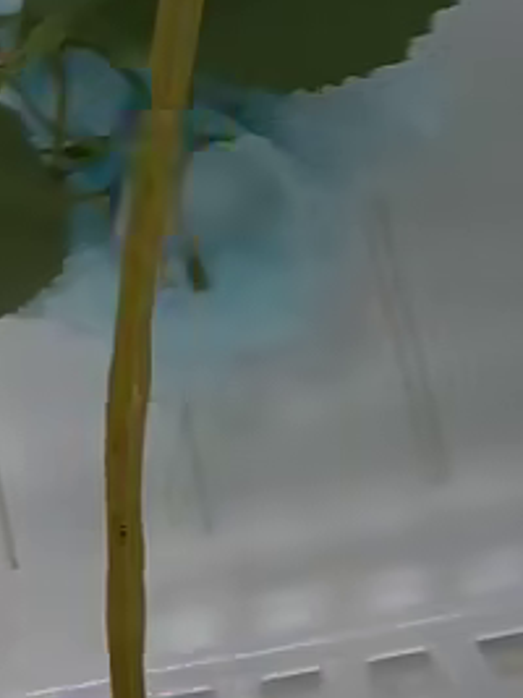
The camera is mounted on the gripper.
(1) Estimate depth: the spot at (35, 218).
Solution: 0.207 metres
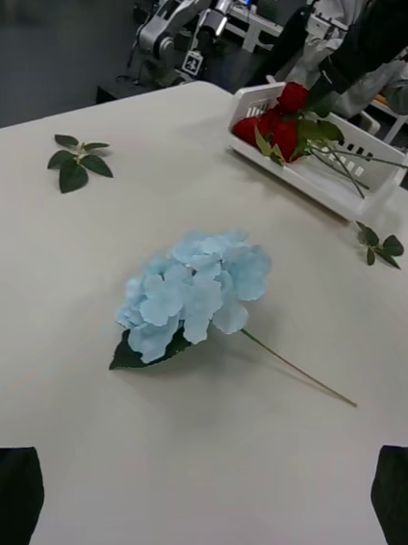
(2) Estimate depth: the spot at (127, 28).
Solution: 4.107 metres
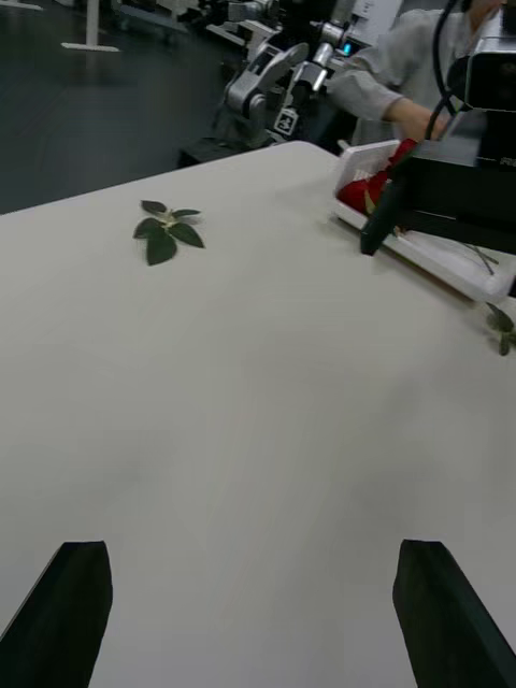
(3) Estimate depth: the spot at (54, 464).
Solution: 0.317 metres
